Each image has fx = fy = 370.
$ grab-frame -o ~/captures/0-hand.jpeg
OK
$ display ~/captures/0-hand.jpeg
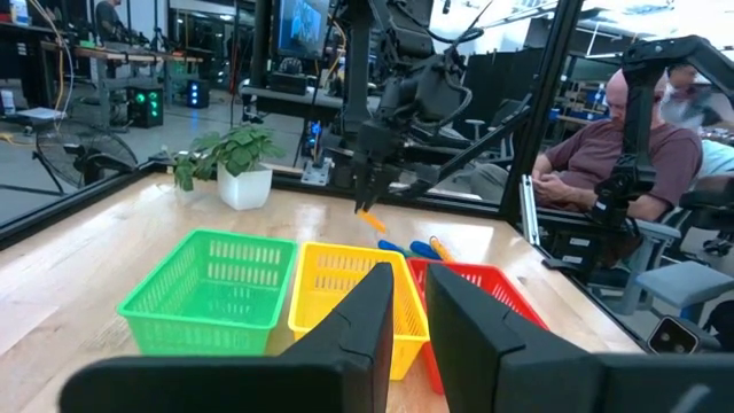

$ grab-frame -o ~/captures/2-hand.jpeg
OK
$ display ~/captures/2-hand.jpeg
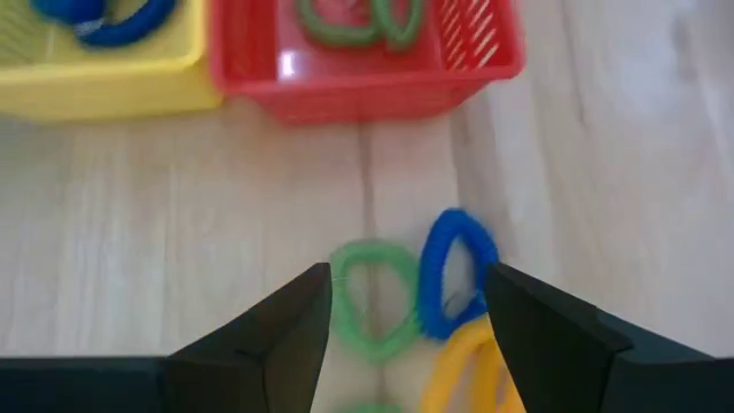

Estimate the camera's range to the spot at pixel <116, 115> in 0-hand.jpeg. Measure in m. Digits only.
3.43
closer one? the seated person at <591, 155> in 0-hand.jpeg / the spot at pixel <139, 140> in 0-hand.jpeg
seated person at <591, 155> in 0-hand.jpeg
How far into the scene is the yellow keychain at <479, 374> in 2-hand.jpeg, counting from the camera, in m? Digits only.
0.16
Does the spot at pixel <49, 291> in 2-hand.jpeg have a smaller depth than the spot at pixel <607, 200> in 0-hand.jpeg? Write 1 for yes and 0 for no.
1
